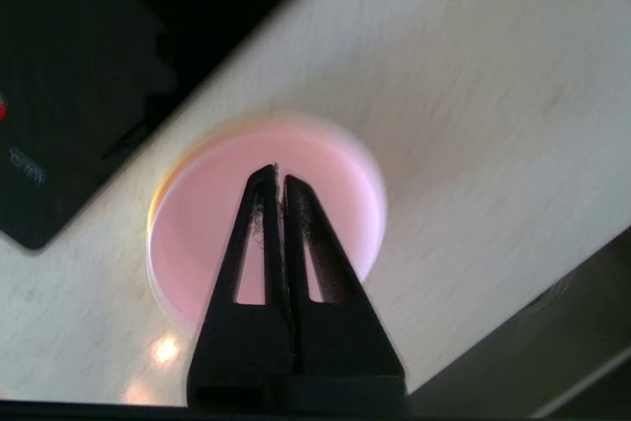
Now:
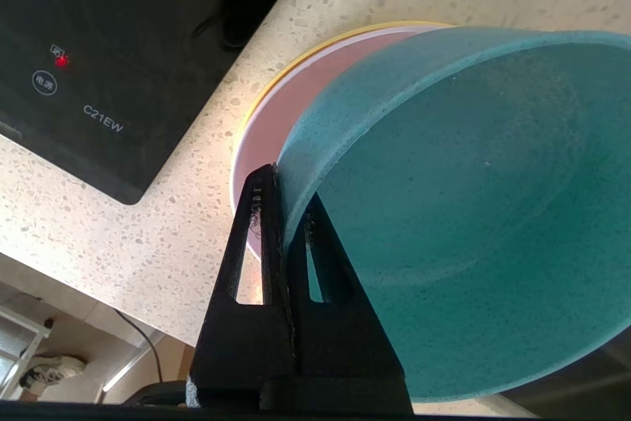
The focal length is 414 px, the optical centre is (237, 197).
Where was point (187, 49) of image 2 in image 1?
[119, 117]
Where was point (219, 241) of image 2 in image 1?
[116, 300]
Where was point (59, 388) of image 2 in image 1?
out of view
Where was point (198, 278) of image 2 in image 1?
[85, 342]
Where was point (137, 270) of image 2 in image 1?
[19, 330]
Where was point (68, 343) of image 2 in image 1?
out of view
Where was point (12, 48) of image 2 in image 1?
out of view
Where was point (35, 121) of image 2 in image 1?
out of view
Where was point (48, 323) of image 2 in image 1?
out of view
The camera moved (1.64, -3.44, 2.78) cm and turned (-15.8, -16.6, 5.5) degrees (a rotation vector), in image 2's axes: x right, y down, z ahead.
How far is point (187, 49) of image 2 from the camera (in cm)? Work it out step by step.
In image 1: (119, 117)
Lens distortion: small
Without the rotation = (119, 117) rotated by (15.8, 16.6, -5.5) degrees = (224, 1)
Parallax in y = 1 − 49 = -48 px
Pixels from centre = 1 − 197 = -196 px
Depth = (focal length × move down − pixels from centre × move ahead) / parallax = (414 × (-3.44) − (-196) × 2.78) / (-48) = (-1424.16 − (-544.88)) / (-48) = -879.28 / (-48) = 18.3 cm
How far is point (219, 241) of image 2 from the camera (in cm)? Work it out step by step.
In image 1: (116, 300)
Lens distortion: small
Without the rotation = (116, 300) rotated by (15.8, 16.6, -5.5) degrees = (246, 186)
Parallax in y = 186 − 241 = -55 px
Pixels from centre = 186 − 197 = -11 px
Depth = (focal length × move down − pixels from centre × move ahead) / parallax = (414 × (-3.44) − (-11) × 2.78) / (-55) = (-1424.16 − (-30.58)) / (-55) = -1393.58 / (-55) = 25.3 cm
